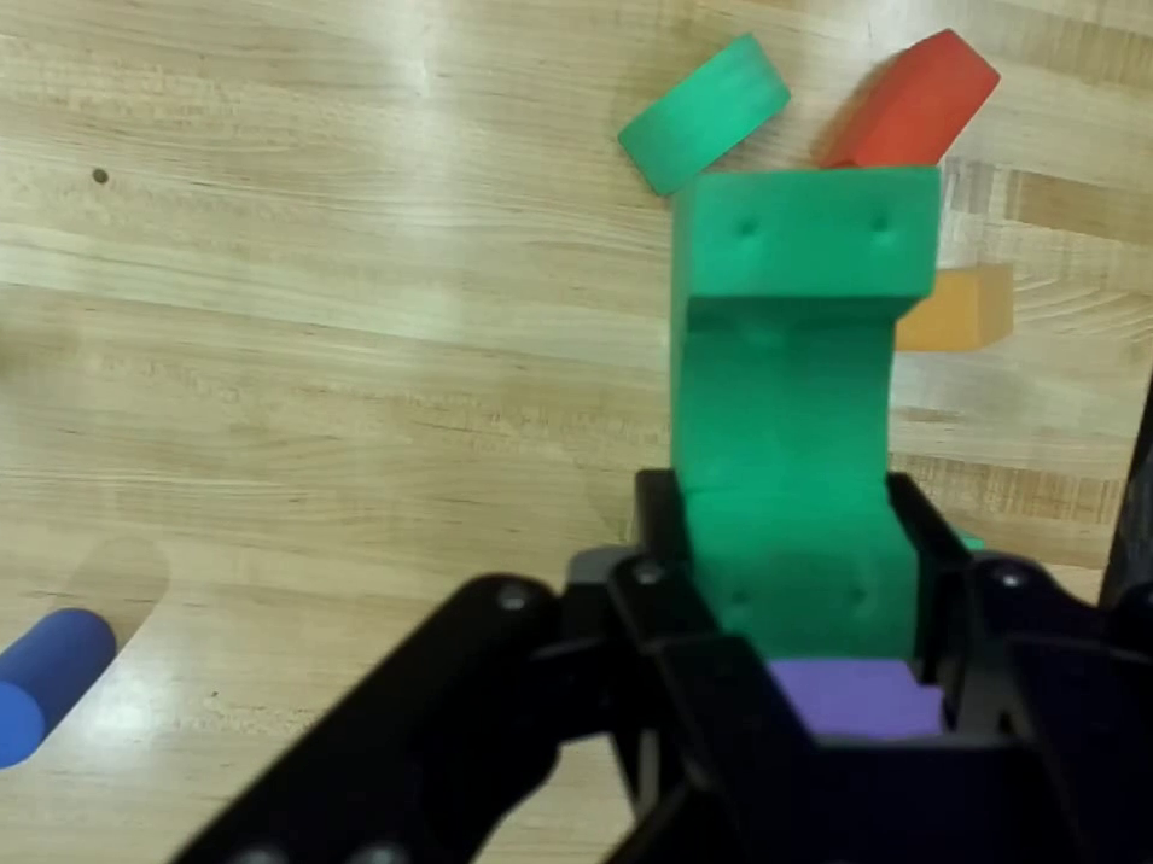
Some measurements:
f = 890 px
Q: please estimate depth for the green curved block located at (727, 98)
(Unit: mm) Just the number.
A: 392
Q: Check whether the green notched block located at (807, 245) measures more than 76 mm from side to side. Answer yes or no.
A: No.
Q: How long would the green curved block located at (727, 98) be if I held it up to a ruler? (Unit: mm) Just the number.
A: 75
